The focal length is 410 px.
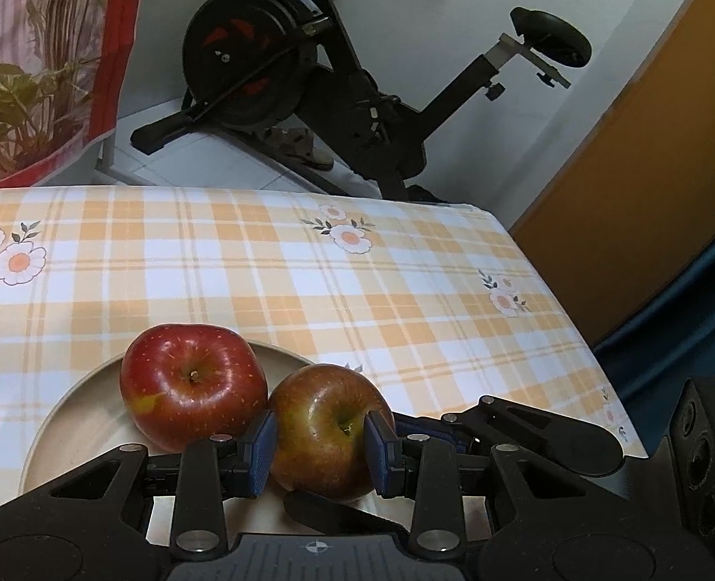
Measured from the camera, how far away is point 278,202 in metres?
0.36

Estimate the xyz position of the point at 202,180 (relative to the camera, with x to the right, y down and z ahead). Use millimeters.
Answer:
(-451, -334, 1118)

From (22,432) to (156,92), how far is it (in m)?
1.42

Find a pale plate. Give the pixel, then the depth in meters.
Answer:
(70, 424), 0.147 meters

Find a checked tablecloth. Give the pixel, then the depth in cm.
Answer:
(381, 293), 33.0 cm

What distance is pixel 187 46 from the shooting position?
1.07m

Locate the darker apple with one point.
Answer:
(326, 430)

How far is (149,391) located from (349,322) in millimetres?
170

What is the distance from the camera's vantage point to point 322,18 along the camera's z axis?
3.019 ft

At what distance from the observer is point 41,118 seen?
20.24 inches

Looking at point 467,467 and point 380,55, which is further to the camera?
point 380,55

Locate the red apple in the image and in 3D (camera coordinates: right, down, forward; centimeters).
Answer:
[193,386], at (-6.6, 3.8, 15.1)

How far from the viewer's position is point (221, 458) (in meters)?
0.10

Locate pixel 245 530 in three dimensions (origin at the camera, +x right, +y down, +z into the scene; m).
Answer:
(-0.053, 0.116, 0.168)

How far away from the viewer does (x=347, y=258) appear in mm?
343

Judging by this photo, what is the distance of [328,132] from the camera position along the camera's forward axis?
3.724 ft

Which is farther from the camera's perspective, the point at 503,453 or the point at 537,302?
the point at 537,302

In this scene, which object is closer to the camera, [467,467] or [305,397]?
[467,467]

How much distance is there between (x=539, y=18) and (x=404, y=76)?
22.71 inches

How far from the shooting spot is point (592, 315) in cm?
77.1

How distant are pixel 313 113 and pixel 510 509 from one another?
3.959ft

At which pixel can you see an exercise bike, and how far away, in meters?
(326, 75), 1.025 meters
